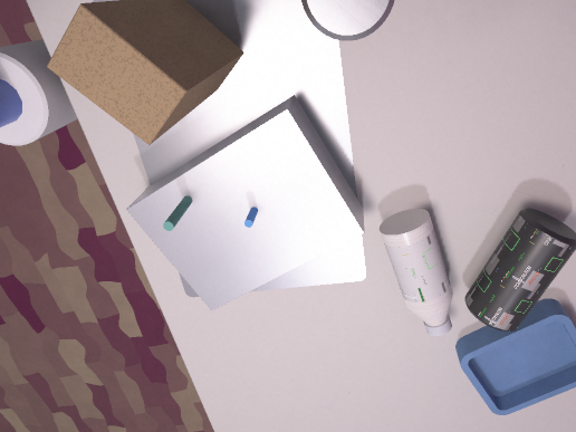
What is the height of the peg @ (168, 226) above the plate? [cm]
Around 6.0 cm
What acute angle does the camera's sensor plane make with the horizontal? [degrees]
Around 25°
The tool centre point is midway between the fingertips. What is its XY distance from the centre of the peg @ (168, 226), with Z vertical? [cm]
Around 16.6 cm
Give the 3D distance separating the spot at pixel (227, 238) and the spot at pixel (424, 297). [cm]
Around 21.6 cm
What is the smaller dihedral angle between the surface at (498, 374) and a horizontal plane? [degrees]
Around 0°
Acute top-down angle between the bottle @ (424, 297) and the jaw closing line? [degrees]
Around 68°
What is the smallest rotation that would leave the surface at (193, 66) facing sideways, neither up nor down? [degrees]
Around 0°
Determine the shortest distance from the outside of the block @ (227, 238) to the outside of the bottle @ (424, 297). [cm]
Around 2.0 cm
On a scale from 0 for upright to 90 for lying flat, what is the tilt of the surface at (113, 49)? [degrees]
Around 90°
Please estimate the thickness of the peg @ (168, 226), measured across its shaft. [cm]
Around 0.9 cm
